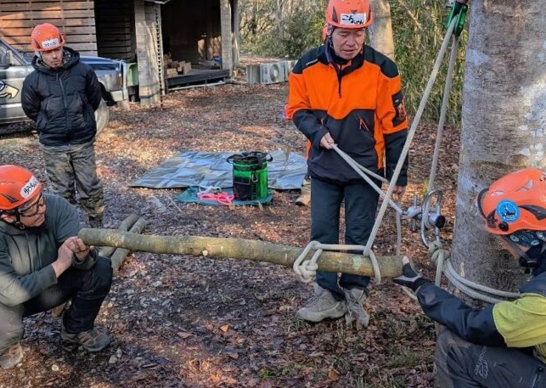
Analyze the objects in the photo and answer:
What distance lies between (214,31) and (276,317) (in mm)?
16358

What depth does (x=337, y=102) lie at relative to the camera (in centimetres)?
356

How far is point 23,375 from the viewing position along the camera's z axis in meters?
3.76

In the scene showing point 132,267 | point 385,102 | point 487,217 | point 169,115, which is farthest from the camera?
point 169,115

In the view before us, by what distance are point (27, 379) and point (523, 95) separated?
10.6 feet

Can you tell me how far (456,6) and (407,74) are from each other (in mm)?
8654

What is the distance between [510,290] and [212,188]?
4.82 meters

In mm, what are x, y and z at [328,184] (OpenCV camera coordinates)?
(350, -59, 3741)

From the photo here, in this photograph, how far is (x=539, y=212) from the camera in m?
2.22

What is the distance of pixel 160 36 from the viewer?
46.8 ft

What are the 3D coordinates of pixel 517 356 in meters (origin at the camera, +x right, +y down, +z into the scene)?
(1.03, 0.68, 2.48)

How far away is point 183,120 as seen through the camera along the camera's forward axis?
1199 cm

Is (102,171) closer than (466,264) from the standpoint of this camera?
No

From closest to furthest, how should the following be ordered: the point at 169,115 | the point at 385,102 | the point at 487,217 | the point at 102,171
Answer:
the point at 487,217 < the point at 385,102 < the point at 102,171 < the point at 169,115

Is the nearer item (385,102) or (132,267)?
(385,102)

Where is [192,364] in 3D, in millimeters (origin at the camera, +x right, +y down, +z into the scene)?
(-495, 1050, 3699)

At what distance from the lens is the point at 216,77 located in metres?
16.9

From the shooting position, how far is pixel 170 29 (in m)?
19.0

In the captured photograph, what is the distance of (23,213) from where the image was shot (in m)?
3.40

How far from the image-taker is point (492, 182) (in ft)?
8.71

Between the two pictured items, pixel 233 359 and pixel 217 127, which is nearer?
pixel 233 359

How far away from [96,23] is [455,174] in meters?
11.4

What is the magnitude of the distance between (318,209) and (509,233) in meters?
1.61
